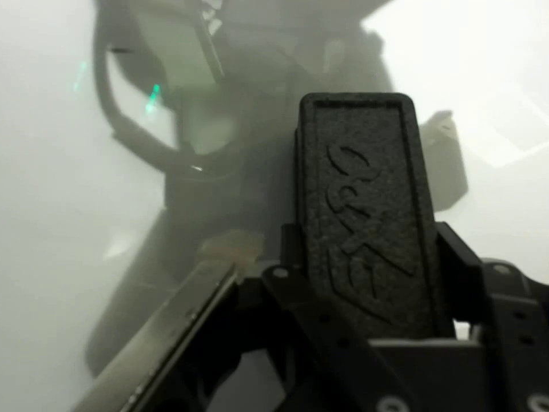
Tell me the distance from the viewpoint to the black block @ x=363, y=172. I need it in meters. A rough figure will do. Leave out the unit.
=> 0.17
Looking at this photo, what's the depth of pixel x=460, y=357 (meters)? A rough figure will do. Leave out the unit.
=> 0.09
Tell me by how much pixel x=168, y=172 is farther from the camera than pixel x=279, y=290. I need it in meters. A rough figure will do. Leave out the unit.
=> 0.09
